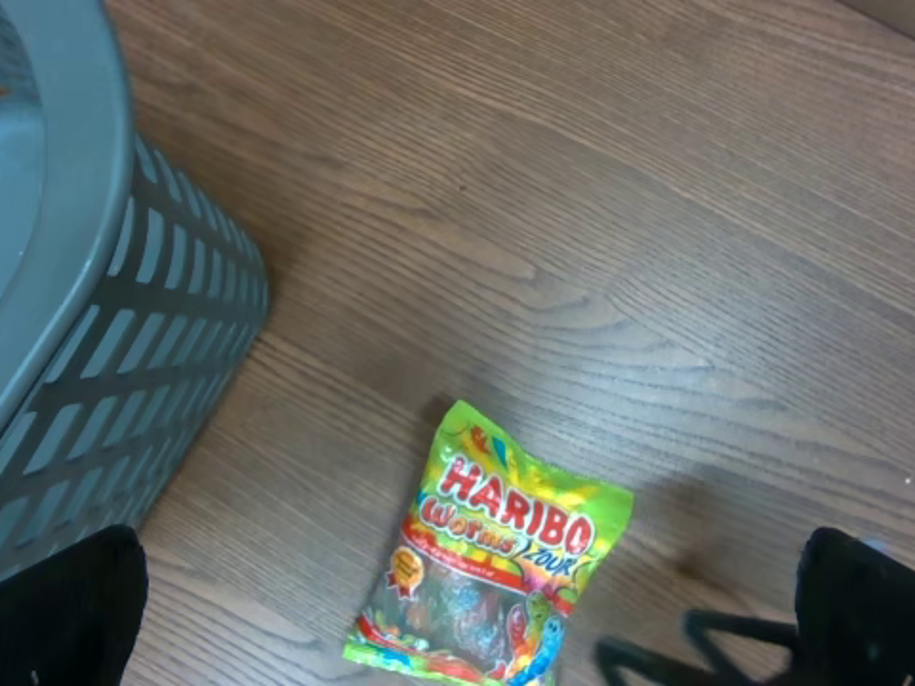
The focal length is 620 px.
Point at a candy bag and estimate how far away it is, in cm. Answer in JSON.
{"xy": [511, 526], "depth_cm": 37.1}
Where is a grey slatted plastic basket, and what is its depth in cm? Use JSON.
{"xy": [60, 286], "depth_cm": 15.1}
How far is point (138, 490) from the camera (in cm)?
32.9
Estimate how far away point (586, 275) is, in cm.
40.9
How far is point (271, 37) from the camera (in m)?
0.419
